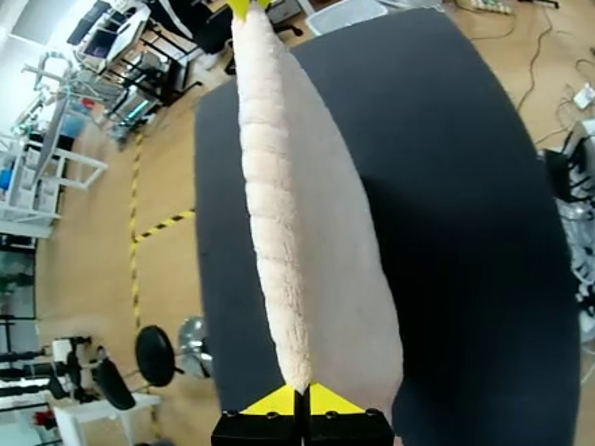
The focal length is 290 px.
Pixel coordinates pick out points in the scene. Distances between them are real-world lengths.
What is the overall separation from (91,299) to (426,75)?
275.4cm

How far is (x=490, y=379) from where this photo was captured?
0.991 ft

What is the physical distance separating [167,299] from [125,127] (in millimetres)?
1661

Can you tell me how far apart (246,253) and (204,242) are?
11.3cm

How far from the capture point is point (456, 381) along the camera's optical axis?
0.323m

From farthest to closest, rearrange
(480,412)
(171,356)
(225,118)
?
1. (171,356)
2. (225,118)
3. (480,412)

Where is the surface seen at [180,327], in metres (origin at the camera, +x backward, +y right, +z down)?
(-1.465, -0.676, 0.579)

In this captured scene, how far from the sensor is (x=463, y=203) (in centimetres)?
38.5

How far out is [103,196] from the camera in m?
2.222

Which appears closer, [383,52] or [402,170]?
[402,170]

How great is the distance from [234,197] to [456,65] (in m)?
0.521

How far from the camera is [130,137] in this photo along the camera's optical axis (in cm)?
222.2

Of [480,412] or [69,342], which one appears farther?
[69,342]

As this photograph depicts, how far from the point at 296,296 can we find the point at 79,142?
14.196 ft

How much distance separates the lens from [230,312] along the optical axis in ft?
1.669

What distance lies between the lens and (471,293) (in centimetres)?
35.0

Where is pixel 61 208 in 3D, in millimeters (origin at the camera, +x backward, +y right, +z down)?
(-2769, -3006, -348)

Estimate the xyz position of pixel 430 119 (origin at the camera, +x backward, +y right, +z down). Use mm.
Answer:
(-436, 225, -187)

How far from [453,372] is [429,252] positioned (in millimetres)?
184

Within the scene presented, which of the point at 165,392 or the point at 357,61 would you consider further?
the point at 165,392

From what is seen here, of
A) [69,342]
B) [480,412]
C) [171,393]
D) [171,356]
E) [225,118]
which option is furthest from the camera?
[69,342]

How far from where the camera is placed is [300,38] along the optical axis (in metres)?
1.668

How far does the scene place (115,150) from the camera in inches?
91.05
